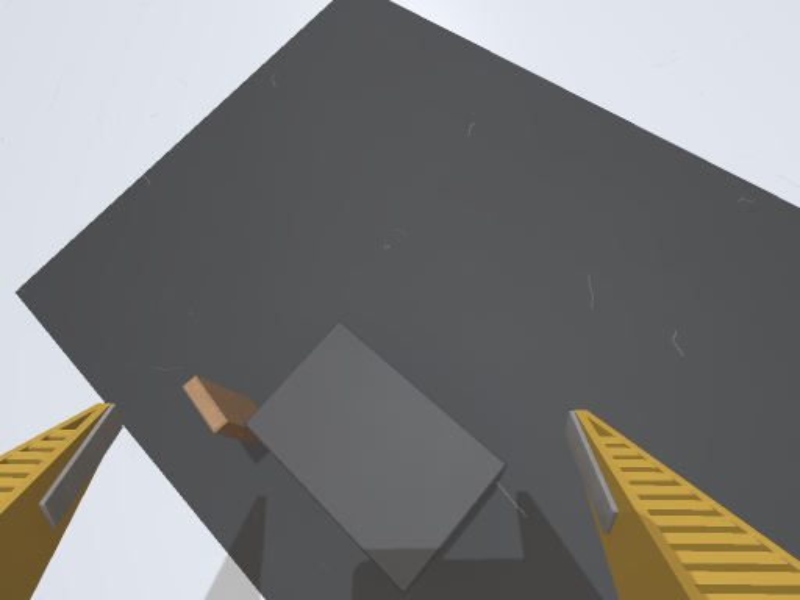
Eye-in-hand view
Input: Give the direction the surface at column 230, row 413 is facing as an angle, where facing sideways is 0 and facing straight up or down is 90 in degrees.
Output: 1 degree
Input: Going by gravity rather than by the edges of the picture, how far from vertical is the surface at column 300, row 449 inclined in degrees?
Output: 90 degrees
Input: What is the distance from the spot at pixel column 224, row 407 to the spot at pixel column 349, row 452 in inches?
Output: 2.1 in
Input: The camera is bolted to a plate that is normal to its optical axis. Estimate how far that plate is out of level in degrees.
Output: 23 degrees
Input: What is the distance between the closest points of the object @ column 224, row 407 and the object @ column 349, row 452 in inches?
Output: 0.2 in
